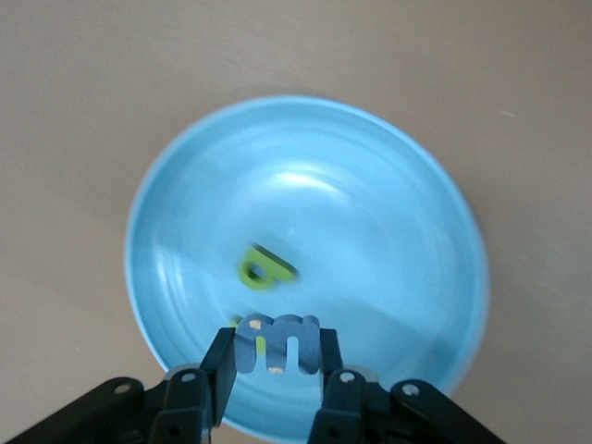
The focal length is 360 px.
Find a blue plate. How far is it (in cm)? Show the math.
Pixel: (311, 180)
Endpoints: (128, 224), (483, 254)
Apparent span = √((483 - 128)² + (254 - 224)²) = 356 px
Actual span ≈ 19.3 cm
Depth = focal length · actual span / apparent span = 360 · 19.3 / 356 = 19.5 cm
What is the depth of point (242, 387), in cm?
23.2
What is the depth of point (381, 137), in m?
0.177
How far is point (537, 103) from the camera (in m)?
0.178
